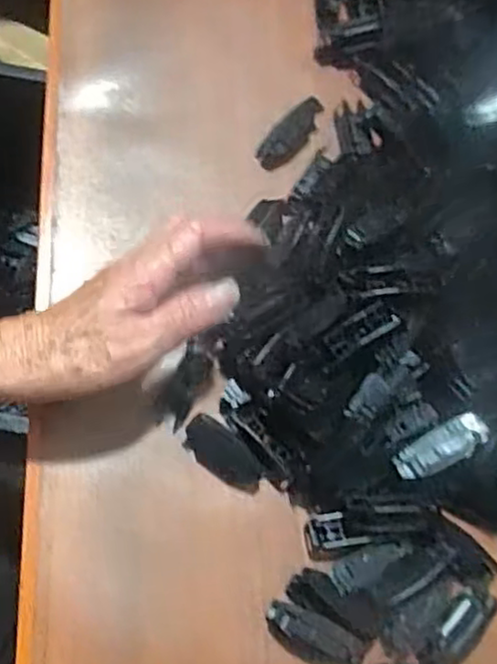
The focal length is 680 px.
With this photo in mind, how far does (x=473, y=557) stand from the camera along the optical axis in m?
0.386

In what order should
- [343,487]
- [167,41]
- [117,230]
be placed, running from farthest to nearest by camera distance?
[167,41]
[117,230]
[343,487]

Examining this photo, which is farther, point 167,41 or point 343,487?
point 167,41

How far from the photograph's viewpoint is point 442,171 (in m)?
0.433

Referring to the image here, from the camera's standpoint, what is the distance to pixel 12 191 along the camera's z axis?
3.235ft

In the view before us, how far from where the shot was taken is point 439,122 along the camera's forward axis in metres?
0.454

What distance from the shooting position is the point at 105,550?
1.193 ft

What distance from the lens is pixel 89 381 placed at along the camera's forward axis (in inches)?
12.30

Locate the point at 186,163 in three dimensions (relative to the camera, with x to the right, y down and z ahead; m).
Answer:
(-0.044, -0.109, 0.445)

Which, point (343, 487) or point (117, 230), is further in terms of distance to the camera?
point (117, 230)

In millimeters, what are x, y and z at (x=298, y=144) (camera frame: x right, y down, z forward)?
(27, -122, 465)

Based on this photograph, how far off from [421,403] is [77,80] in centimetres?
29.3

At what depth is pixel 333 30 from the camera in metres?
0.489

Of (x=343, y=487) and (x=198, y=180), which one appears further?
(x=198, y=180)

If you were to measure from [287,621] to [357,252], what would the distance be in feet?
0.640

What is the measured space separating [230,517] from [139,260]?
154 millimetres

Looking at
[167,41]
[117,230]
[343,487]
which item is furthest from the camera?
[167,41]

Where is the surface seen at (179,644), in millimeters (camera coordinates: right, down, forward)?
(-39, 165, 356)

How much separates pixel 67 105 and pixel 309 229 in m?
0.175

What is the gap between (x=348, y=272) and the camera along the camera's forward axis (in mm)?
379

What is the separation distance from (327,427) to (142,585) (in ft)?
0.434

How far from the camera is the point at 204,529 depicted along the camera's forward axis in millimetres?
379

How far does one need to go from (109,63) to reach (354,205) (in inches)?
7.57
